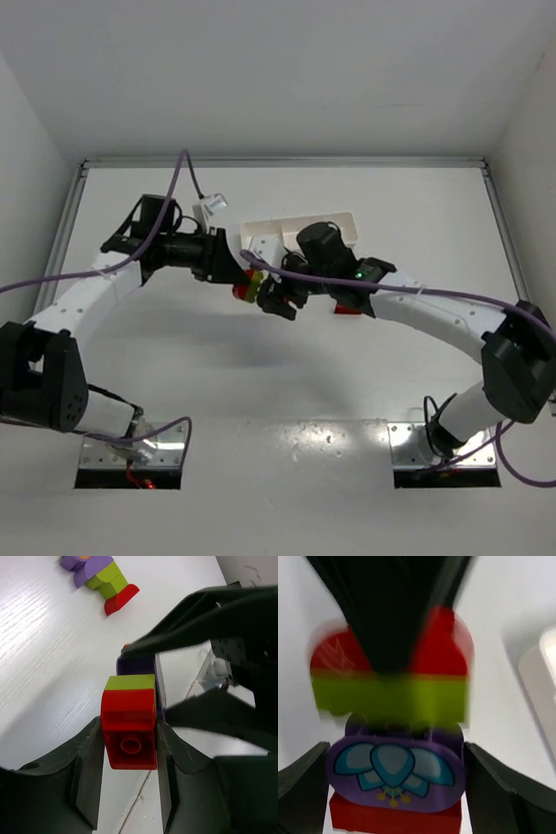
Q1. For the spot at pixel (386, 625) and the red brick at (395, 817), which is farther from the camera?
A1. It's the red brick at (395, 817).

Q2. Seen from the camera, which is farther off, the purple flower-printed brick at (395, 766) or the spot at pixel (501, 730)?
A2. It's the spot at pixel (501, 730).

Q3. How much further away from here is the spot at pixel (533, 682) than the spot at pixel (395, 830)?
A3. 16.7 cm more distance.

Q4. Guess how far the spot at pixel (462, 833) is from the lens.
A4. About 29.2 cm from the camera.

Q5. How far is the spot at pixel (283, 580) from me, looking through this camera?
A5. Somewhere near 29.8 cm.

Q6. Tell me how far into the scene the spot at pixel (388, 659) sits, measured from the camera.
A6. It's roughly 10.1 cm from the lens.

